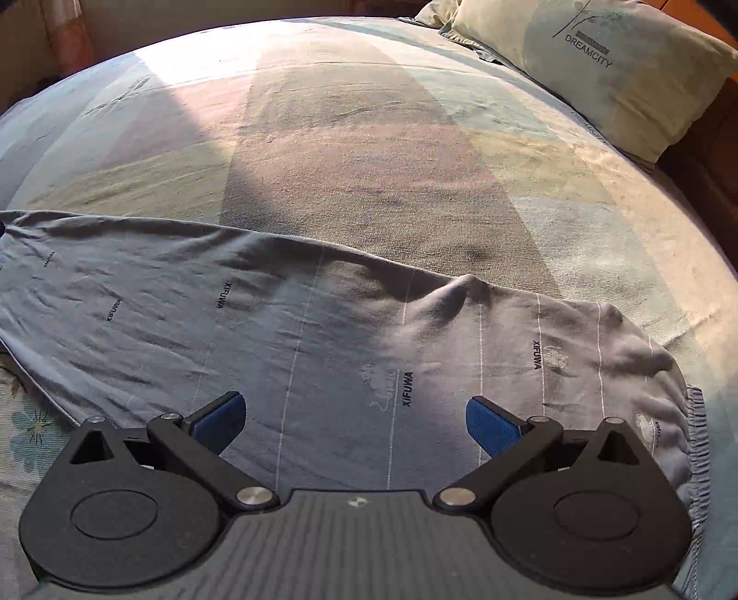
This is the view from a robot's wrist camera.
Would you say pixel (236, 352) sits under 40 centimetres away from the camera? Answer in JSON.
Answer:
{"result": true}
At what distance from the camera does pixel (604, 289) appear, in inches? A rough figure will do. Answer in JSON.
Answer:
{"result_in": 9}
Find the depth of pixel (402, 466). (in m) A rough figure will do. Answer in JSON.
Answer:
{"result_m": 0.15}
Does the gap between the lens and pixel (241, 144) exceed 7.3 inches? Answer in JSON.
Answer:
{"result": true}
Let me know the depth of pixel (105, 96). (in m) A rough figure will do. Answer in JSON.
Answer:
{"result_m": 0.41}
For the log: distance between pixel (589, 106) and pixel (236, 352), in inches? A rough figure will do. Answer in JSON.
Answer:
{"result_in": 26}
